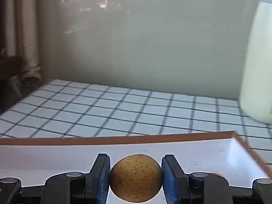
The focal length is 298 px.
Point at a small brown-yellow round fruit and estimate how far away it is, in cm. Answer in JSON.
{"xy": [136, 178], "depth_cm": 12.7}
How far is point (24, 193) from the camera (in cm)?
9.3
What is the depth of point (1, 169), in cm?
34.8
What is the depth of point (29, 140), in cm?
34.7
